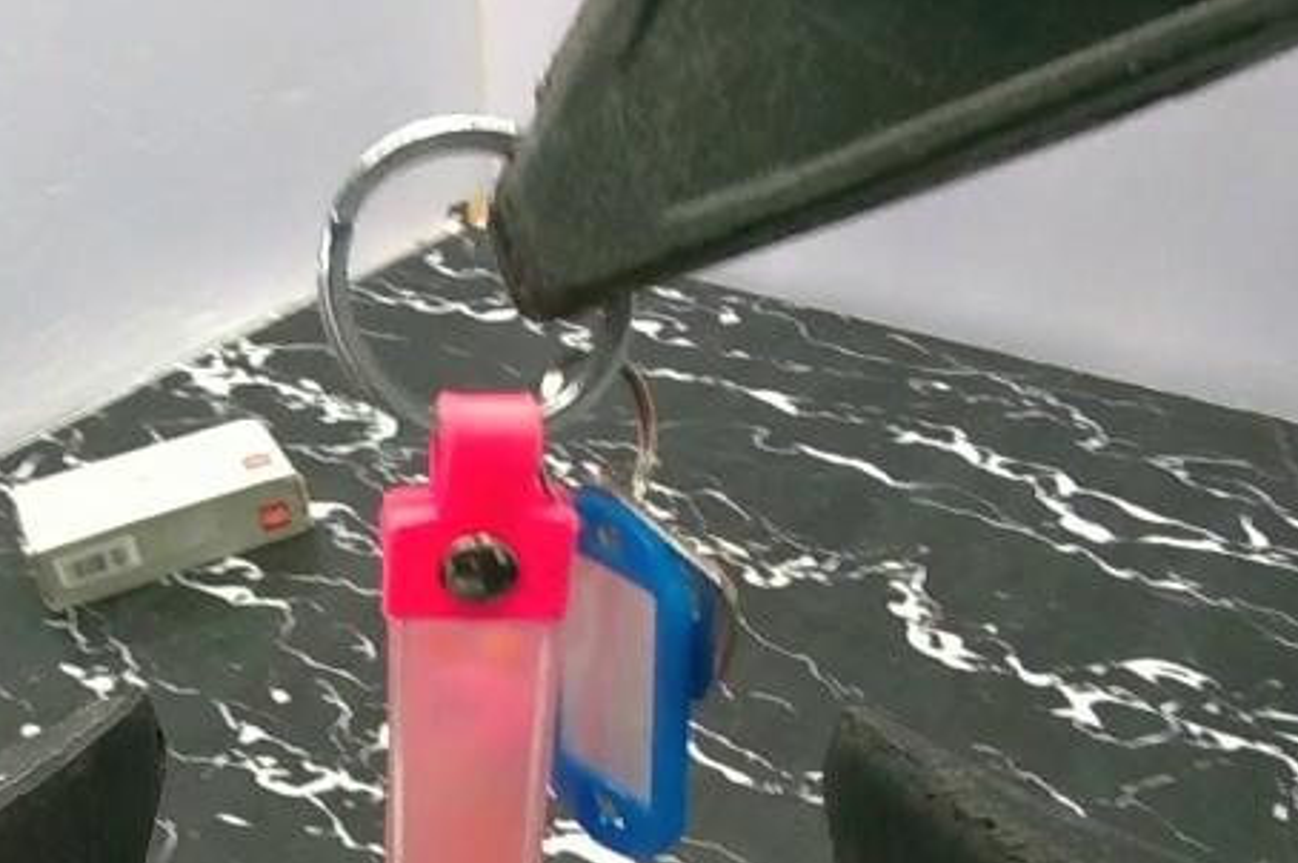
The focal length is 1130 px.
Question: Of the two upright gridlines in a rule-of-thirds overlay, which one, right or left, is more distant from the white rectangular box at [115, 524]?
Answer: right

Question: To centre the white rectangular box at [115, 524] by trimming the frame, which side should I trim, right or left?
Answer: right

